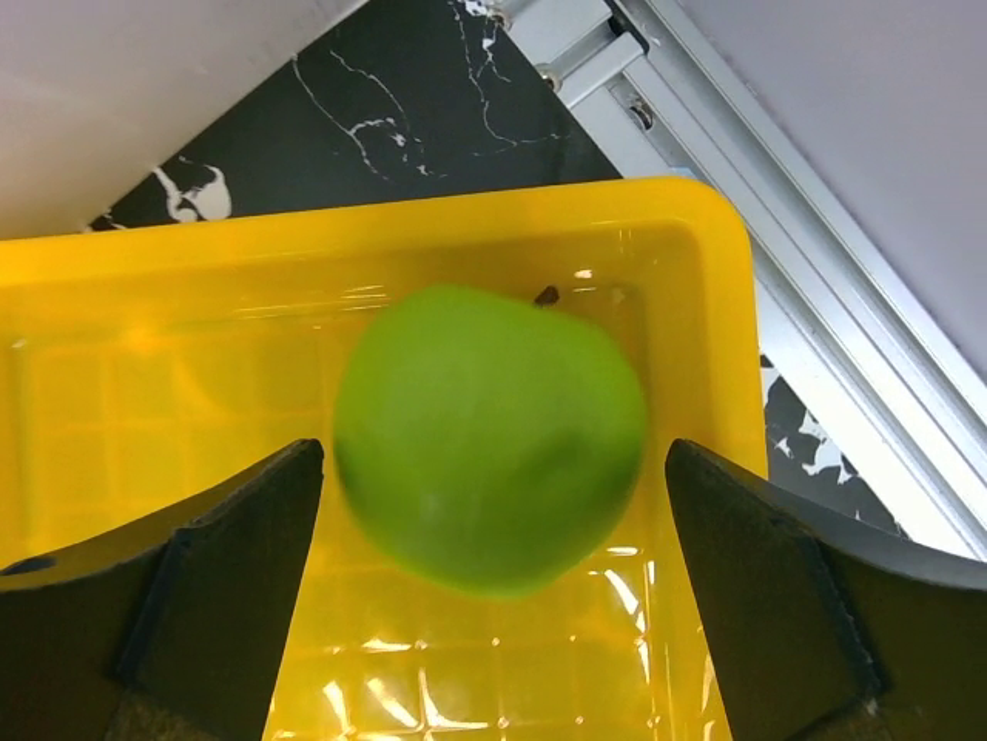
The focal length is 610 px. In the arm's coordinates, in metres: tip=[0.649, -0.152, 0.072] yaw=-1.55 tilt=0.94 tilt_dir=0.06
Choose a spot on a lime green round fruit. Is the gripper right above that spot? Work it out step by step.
Lime green round fruit: pixel (491, 416)
Going straight down, the gripper lands at: (492, 455)
Offset right in the image ≈ 0.001 m
Offset up in the image ≈ 0.010 m
Image right, in the arm's axes = (cos(yaw), sin(yaw)) = (cos(-1.55), sin(-1.55)) = (0.021, -1.000)
Image up, in the arm's axes = (-sin(yaw), cos(yaw)) = (1.000, 0.021)
Move = offset right × image right + offset up × image up = 0.001 × (0.021, -1.000) + 0.010 × (1.000, 0.021) = (0.010, -0.001) m
Goal = tip + move = (0.649, -0.152) + (0.010, -0.001) = (0.659, -0.153) m
Length of the move = √(0.010² + (-0.001)²) = 0.010 m
Lined up (within 0.02 m)? 0.010 < 0.02, so yes
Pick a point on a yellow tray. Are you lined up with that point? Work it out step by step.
Yellow tray: pixel (176, 351)
Going straight down, the gripper lands at: (492, 455)
Offset right in the image ≈ -0.111 m
Offset up in the image ≈ 0.033 m
Image right, in the arm's axes = (cos(yaw), sin(yaw)) = (cos(-1.55), sin(-1.55)) = (0.021, -1.000)
Image up, in the arm's axes = (-sin(yaw), cos(yaw)) = (1.000, 0.021)
Move = offset right × image right + offset up × image up = -0.111 × (0.021, -1.000) + 0.033 × (1.000, 0.021) = (0.031, 0.112) m
Goal = tip + move = (0.649, -0.152) + (0.031, 0.112) = (0.680, -0.040) m
Length of the move = √(0.031² + 0.112²) = 0.116 m
Lined up (within 0.02 m)? 0.116 ≥ 0.02, so no
